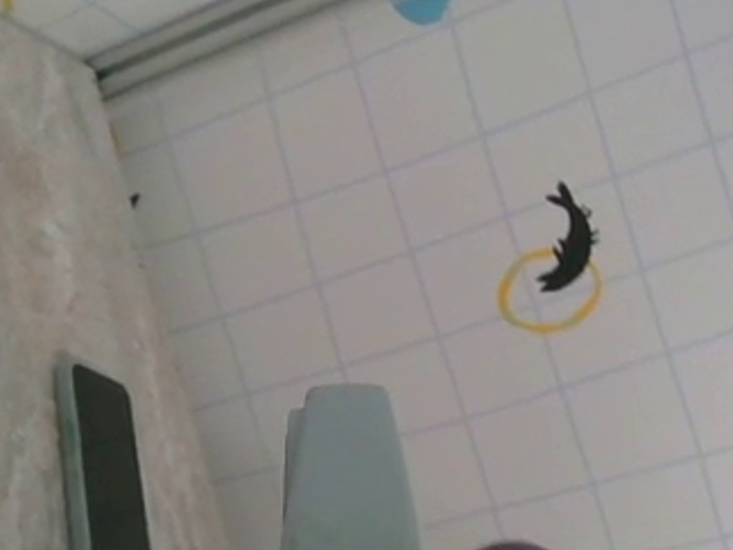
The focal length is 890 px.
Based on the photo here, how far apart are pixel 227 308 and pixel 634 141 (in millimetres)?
358

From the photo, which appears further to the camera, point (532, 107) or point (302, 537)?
point (532, 107)

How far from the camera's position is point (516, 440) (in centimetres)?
71.4

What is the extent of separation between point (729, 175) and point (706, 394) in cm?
16.7

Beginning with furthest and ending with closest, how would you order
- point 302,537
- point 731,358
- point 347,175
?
point 347,175 > point 731,358 > point 302,537

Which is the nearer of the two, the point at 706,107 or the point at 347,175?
the point at 706,107

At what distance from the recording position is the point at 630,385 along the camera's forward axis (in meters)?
0.70

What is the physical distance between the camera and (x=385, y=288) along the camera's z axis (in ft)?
2.43

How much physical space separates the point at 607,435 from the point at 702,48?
11.94 inches

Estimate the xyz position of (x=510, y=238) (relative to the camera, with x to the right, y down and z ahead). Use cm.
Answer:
(11.4, -2.7, 72.2)

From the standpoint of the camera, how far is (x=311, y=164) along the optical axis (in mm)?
758

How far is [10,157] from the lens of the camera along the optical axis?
22.07 inches

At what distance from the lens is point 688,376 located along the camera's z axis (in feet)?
2.27

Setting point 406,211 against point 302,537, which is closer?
point 302,537

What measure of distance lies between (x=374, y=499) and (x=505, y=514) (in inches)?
26.34

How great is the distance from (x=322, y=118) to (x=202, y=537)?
0.35 m

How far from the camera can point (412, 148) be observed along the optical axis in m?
0.74

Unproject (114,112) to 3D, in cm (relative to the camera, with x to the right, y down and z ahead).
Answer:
(-22.2, -14.1, 78.7)

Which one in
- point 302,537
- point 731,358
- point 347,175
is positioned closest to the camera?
point 302,537

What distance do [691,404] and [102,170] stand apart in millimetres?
488

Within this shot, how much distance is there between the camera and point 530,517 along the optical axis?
70.9 centimetres

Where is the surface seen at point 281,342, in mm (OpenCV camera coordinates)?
(-73, 59, 756)

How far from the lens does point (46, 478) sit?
48.2cm
